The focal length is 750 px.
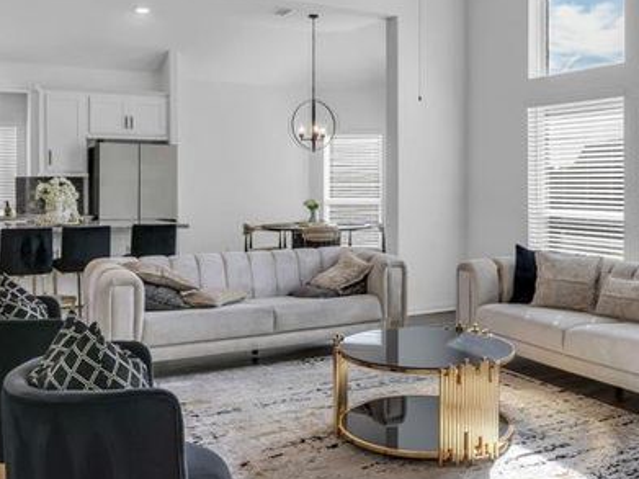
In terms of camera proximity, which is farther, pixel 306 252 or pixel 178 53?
pixel 178 53

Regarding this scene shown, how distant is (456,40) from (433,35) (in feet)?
0.90

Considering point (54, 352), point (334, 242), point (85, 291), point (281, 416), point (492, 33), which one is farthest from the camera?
point (334, 242)

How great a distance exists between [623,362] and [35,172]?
6762mm

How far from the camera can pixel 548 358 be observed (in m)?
4.80

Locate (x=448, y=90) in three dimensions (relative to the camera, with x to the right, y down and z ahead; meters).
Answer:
(1.29, -1.48, 7.21)

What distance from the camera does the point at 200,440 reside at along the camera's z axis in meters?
4.03

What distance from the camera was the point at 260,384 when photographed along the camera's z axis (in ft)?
16.3

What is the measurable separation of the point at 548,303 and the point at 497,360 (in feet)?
5.35

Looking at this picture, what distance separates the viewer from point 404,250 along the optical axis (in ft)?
23.2

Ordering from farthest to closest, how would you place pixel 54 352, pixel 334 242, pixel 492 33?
pixel 334 242 → pixel 492 33 → pixel 54 352

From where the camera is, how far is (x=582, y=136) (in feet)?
20.0

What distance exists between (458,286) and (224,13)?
12.8 ft

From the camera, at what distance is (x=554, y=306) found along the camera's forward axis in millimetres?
5164

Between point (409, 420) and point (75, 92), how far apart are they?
242 inches

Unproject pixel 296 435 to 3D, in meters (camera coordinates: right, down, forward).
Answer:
(-0.11, 1.01, 4.04)

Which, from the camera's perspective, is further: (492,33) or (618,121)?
(492,33)

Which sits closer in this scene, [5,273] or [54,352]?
[54,352]

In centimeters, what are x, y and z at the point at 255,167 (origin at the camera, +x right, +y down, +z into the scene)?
(-81, -96, 985)

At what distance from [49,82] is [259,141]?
2.60m

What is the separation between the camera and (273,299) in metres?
5.72

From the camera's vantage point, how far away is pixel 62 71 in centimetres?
875

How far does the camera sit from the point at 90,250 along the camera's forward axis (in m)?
6.45
